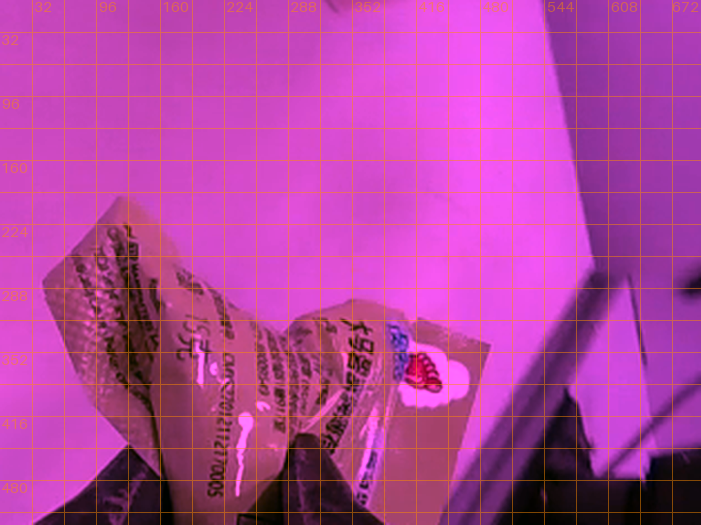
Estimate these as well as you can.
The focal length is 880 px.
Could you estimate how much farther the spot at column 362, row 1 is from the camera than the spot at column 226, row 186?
~7.6 cm.
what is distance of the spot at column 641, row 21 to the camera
~71.1 cm.
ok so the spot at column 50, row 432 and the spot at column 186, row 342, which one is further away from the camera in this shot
The spot at column 50, row 432.
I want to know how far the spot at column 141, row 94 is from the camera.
~30.3 cm.
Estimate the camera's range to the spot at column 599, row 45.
~73.0 cm.
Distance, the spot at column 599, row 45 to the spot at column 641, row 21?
~3.5 cm.
